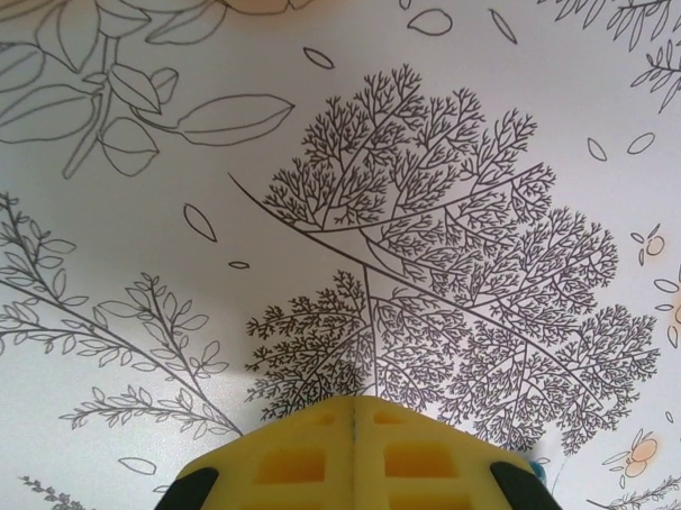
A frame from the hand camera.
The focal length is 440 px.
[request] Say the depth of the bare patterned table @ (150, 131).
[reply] 7.6 centimeters from the camera.
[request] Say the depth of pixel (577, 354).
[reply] 12.0 centimeters from the camera.
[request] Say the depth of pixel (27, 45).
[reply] 6.8 centimeters from the camera.
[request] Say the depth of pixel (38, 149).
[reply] 7.3 centimeters from the camera.
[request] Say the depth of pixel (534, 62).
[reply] 8.8 centimeters from the camera.
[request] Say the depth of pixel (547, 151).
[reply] 9.6 centimeters from the camera.
